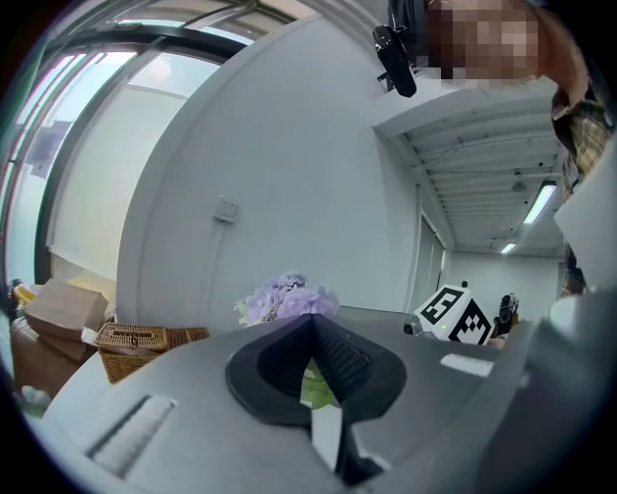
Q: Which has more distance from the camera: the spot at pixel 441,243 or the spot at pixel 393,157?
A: spot at pixel 441,243
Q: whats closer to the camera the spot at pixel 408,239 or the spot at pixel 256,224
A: spot at pixel 256,224
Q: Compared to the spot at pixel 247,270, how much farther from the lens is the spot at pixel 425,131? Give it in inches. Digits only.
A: 17.0
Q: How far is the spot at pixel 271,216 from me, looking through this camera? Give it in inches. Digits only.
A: 25.0
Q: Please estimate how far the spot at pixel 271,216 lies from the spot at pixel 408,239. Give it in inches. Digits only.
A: 59.6
